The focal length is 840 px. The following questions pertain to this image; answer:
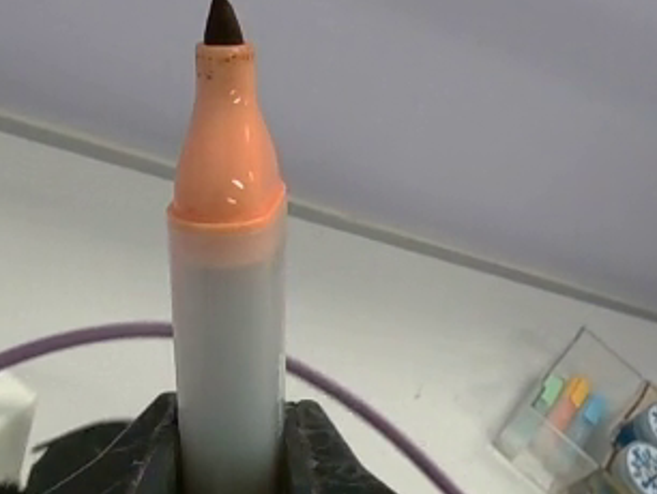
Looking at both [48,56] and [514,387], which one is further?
[514,387]

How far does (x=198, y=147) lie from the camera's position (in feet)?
0.341

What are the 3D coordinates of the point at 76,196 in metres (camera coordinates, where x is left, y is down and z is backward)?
(0.220, -0.043, -0.724)

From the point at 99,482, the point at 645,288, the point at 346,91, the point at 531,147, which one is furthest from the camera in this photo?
the point at 645,288

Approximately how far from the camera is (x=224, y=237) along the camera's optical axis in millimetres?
103

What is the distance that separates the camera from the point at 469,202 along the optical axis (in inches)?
35.46

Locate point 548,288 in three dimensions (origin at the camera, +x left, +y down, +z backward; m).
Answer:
(-0.248, 0.049, -0.967)

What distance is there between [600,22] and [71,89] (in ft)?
1.533

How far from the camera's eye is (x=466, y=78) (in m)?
0.789

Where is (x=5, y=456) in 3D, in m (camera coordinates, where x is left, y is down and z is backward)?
(0.143, 0.092, -0.355)

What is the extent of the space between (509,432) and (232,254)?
2.259 feet

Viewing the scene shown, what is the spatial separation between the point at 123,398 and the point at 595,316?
583 mm

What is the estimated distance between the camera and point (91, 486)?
3.79 inches

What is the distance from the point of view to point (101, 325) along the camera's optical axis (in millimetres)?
643

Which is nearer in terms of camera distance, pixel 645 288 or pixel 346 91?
pixel 346 91

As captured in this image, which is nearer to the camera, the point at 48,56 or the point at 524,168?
the point at 48,56

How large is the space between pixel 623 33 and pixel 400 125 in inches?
8.25

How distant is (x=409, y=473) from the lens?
69.0cm

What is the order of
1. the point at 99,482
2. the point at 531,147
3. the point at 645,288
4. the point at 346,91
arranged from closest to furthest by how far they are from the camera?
the point at 99,482 → the point at 346,91 → the point at 531,147 → the point at 645,288

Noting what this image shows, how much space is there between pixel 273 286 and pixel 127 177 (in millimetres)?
687

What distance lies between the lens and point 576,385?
840 millimetres

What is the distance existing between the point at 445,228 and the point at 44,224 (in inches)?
17.09

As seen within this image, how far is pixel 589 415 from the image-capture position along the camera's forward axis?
2.672 ft
